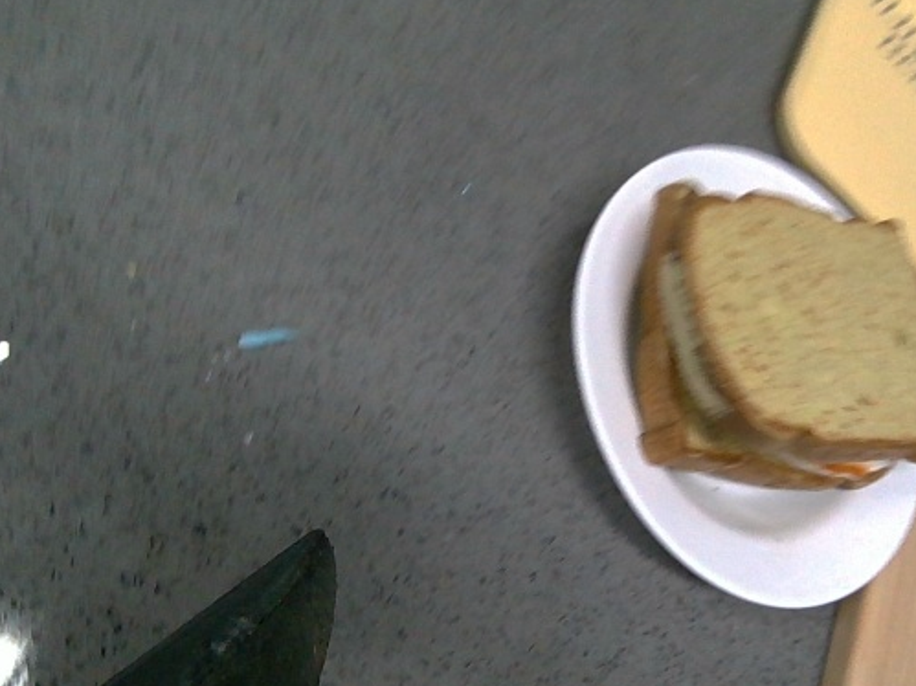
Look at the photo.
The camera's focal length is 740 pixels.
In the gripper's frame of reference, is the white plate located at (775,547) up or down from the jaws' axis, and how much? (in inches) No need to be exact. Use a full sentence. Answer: The gripper's vertical error to the white plate located at (775,547), expressed in its own frame, is 5 inches down.
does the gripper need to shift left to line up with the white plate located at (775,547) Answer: No.
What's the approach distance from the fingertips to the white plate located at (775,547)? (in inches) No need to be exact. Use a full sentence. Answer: To be level with the white plate located at (775,547), the gripper must still advance 6 inches.
